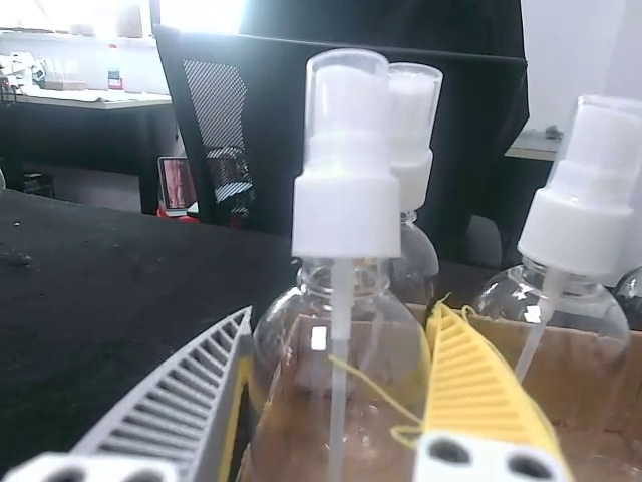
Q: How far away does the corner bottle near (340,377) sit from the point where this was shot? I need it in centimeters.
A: 10.2
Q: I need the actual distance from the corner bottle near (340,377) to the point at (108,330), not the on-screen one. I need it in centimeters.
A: 21.1
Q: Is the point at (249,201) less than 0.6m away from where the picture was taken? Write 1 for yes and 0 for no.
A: 0
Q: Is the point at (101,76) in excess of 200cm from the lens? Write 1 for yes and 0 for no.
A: 1
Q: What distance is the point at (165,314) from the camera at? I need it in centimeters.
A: 29.3
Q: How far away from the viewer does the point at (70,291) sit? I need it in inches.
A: 12.2
